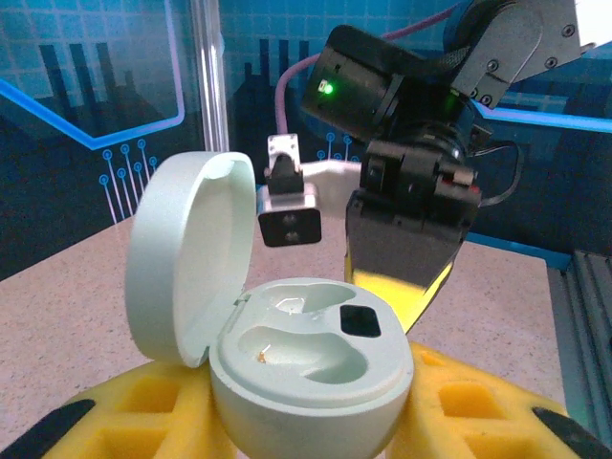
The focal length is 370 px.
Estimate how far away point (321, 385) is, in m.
0.058
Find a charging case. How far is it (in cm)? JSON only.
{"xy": [309, 356], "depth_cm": 7.3}
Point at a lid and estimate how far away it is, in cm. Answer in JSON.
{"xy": [170, 273], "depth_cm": 5.3}
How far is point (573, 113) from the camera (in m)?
0.543
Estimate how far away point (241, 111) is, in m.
0.803
